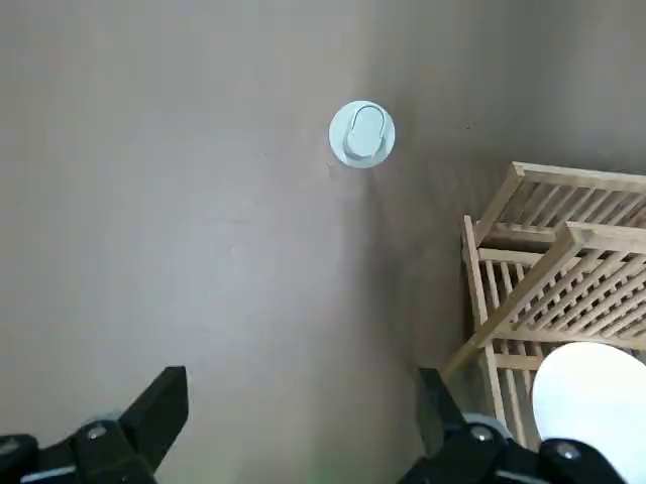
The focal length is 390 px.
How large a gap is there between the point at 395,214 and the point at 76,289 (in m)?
0.506

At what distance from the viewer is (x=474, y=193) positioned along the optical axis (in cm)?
59.1

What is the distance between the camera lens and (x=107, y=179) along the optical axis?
57.4cm

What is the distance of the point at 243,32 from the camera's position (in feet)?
1.776

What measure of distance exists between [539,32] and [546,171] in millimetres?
234

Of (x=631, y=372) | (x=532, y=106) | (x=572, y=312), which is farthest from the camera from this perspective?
(x=532, y=106)

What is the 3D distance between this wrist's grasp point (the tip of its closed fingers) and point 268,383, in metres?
0.519

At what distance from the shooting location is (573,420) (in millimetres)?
456

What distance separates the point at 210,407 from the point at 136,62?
21.25 inches

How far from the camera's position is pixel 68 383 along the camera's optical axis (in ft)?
2.058

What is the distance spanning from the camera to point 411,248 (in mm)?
605

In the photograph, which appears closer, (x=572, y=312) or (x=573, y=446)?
(x=573, y=446)

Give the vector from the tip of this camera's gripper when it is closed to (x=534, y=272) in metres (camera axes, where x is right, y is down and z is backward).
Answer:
(0.212, -0.026, -0.223)

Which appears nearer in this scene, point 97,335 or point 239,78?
point 239,78

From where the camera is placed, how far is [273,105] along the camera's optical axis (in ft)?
1.839

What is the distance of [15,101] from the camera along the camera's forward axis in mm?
549

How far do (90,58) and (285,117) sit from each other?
28.2cm

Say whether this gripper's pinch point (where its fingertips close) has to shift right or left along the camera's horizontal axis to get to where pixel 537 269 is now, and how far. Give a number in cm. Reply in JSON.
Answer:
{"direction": "right", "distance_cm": 21.2}

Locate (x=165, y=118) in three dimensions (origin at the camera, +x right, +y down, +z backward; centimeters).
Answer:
(-22.9, -18.6, -56.0)

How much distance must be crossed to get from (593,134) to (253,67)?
509 mm

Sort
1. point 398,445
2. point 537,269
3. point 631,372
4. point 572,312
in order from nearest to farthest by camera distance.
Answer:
1. point 537,269
2. point 572,312
3. point 631,372
4. point 398,445

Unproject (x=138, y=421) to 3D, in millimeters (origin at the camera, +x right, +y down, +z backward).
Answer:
(-51, 48, -107)

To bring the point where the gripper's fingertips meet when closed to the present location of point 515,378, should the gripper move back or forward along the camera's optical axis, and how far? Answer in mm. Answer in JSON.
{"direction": "forward", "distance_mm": 329}

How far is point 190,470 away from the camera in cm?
65.9

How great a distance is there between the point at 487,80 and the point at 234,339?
0.547 m

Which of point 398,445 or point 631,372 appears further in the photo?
point 398,445

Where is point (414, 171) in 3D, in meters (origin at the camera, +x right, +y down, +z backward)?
(0.134, -0.113, -0.584)
